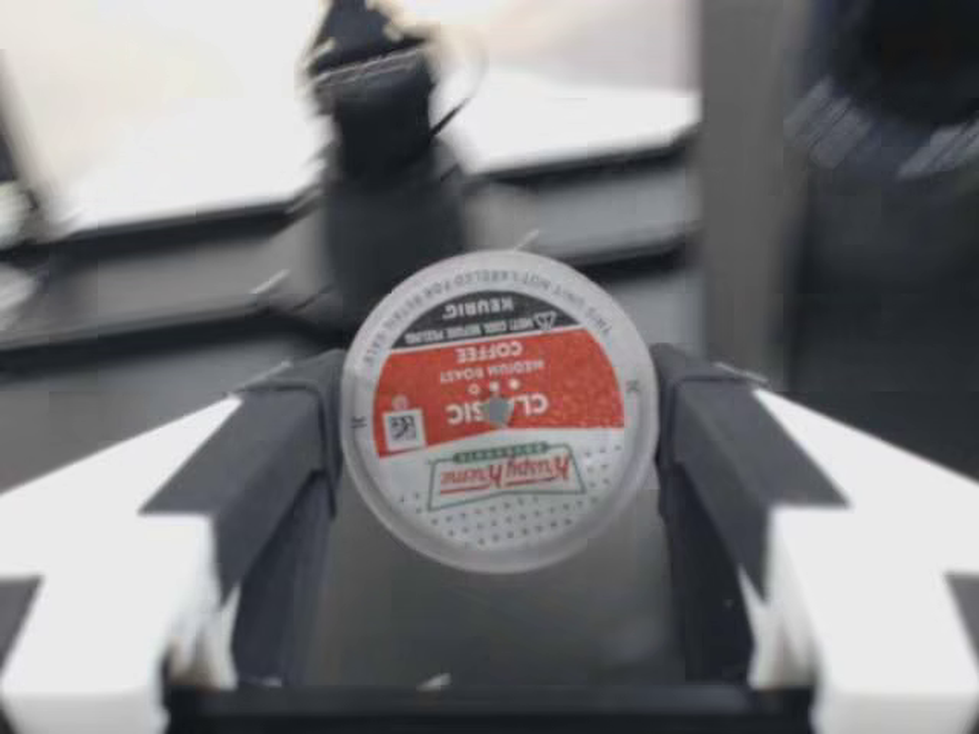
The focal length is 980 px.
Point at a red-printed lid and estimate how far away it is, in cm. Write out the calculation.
Position in the image: (500, 427)
Opposite edges: (500, 253), (500, 571)
Apparent size = 571 - 253 = 318 px
Actual size ≈ 3.8 cm
Depth = focal length · actual size / apparent size = 980 · 3.8 / 318 = 11.7 cm
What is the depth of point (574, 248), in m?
0.768
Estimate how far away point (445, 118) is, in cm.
70.9
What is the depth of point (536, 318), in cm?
11.5
